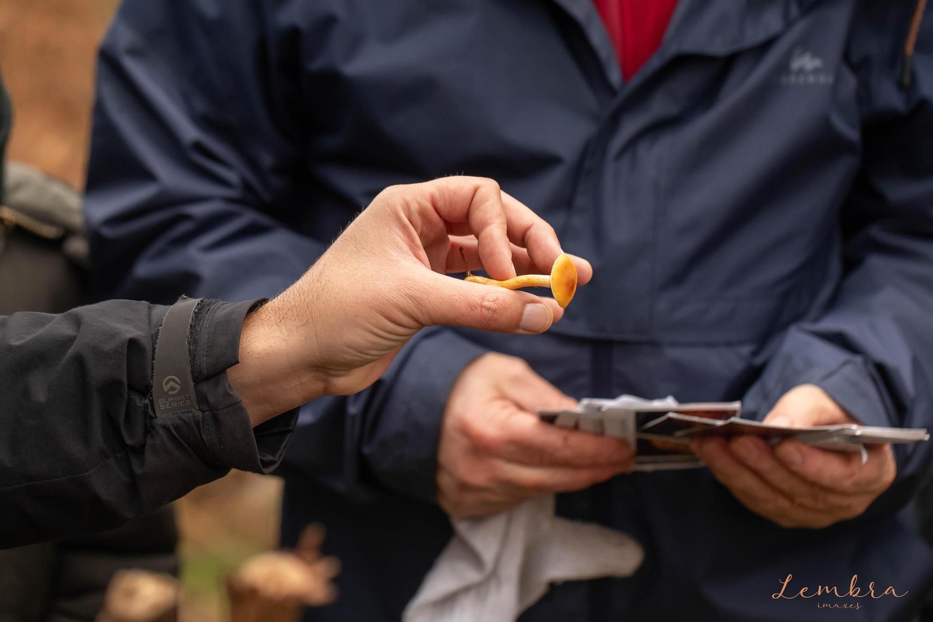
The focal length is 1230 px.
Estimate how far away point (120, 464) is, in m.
0.60
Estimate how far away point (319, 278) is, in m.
0.62
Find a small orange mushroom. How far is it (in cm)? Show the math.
Pixel: (553, 281)
Edge pixels: (466, 277), (575, 280)
Apparent size = √((575 - 466)² + (280 - 277)²) = 109 px
Actual size ≈ 5.6 cm
Distance from the camera = focal length × actual size / apparent size = 1230 × 5.6 / 109 = 63.2 cm
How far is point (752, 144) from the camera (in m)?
0.84
